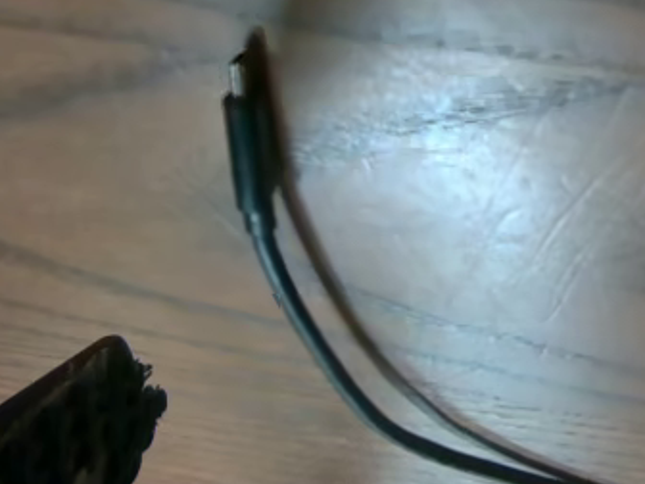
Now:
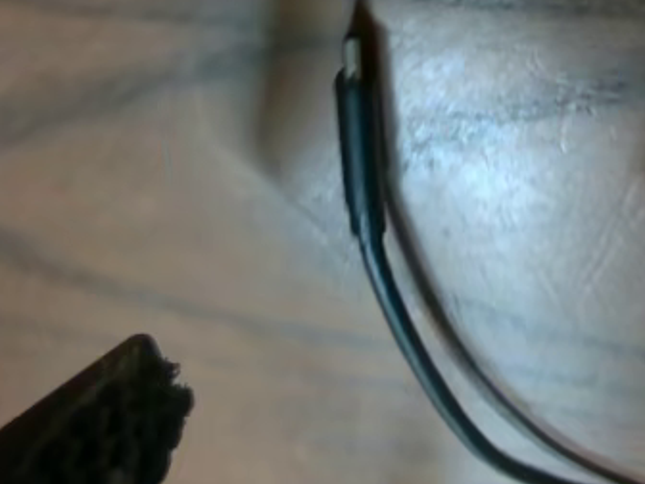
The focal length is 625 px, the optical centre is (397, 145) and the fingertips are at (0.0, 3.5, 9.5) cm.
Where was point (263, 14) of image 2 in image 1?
[167, 32]
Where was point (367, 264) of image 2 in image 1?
[261, 257]
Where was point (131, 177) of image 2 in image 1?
[68, 170]
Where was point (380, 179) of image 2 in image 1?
[273, 180]
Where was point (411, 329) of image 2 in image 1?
[310, 320]
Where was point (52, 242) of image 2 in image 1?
[0, 225]
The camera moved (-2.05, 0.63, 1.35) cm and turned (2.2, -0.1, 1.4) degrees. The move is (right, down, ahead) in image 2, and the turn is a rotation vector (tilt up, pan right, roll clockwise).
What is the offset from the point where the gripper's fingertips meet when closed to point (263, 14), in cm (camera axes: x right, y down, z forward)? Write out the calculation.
Same point in image 1: (167, 32)
Lens distortion: small
Corrected for the turn = (167, 32) rotated by (-2.2, 0.1, -1.4) degrees = (167, 62)
Parallax in x = 167 - 263 = -96 px
Pixels from centre = 167 - 397 = -230 px
Depth = (focal length × move right - pixels from centre × move ahead) / parallax = (625 × (-2.05) - (-230) × 1.35) / (-96) = (-1281.25 - (-310.5)) / (-96) = -970.75 / (-96) = 10.1 cm
Right of the camera = (x - centre x) × depth / focal length = (263 - 397) × 10.1 / 625 = -2.2 cm
Down from the camera = (y - centre y) × depth / focal length = (14 - 145) × 10.1 / 625 = -2.1 cm
Offset = (right, down, depth) - fingertips = (-2.2, -2.1, 10.1) - (0.0, 3.5, 9.5) = (-2.2, -5.6, 0.6) cm
Between the fingers? no
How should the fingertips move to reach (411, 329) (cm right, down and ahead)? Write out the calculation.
Same point in image 1: (310, 320)
Lens distortion: small
Corrected for the turn = (310, 320) rotated by (-2.2, 0.1, -1.4) degrees = (315, 348)
Parallax in x = 315 - 411 = -96 px
Pixels from centre = 315 - 397 = -82 px
Depth = (focal length × move right - pixels from centre × move ahead) / parallax = (625 × (-2.05) - (-82) × 1.35) / (-96) = (-1281.25 - (-110.7)) / (-96) = -1170.55 / (-96) = 12.2 cm
Right of the camera = (x - centre x) × depth / focal length = (411 - 397) × 12.2 / 625 = 0.3 cm
Down from the camera = (y - centre y) × depth / focal length = (329 - 145) × 12.2 / 625 = 3.6 cm
Offset = (right, down, depth) - fingertips = (0.3, 3.6, 12.2) - (0.0, 3.5, 9.5) = (0.3, 0.1, 2.7) cm
Between the fingers? no
